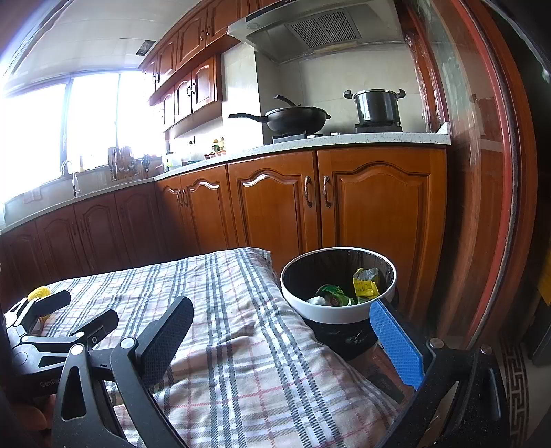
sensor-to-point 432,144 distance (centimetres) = 46
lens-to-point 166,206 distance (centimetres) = 142
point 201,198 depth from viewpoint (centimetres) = 114
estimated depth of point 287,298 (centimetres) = 32
